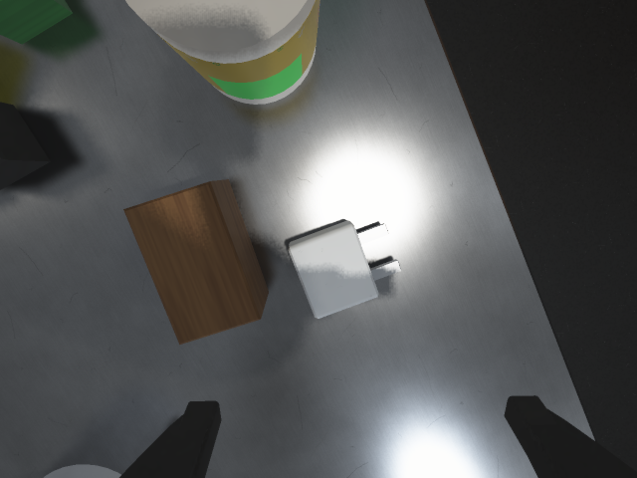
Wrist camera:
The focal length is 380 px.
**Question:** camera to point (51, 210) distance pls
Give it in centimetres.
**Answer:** ~21.0 cm.

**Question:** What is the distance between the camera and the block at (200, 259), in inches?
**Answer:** ~6.8 in.

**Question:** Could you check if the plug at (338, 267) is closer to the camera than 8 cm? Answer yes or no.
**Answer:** No.

